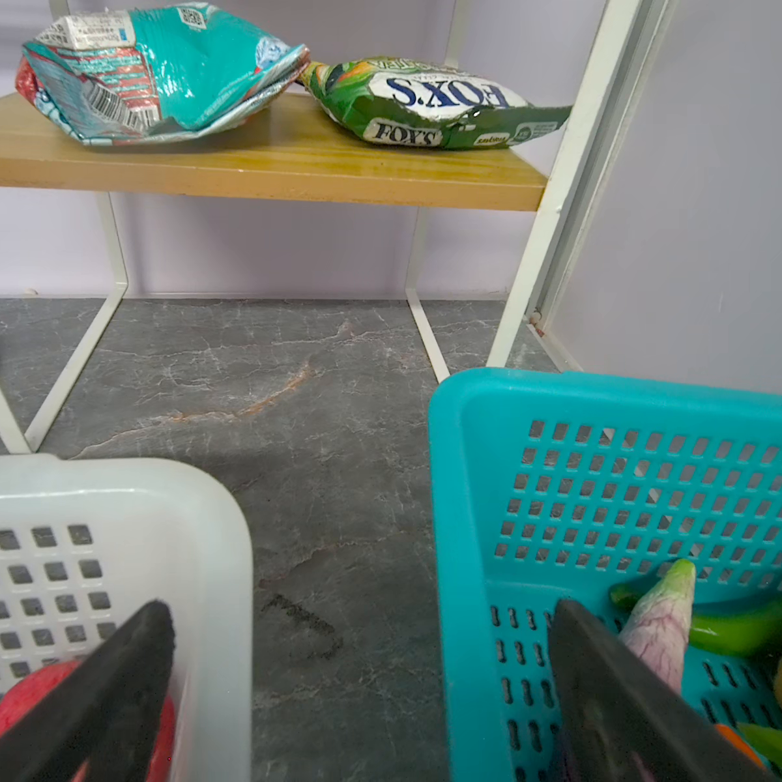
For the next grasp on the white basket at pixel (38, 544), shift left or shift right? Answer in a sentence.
Relative to the gripper, the white basket is on the left.
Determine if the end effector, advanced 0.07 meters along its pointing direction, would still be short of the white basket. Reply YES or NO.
NO
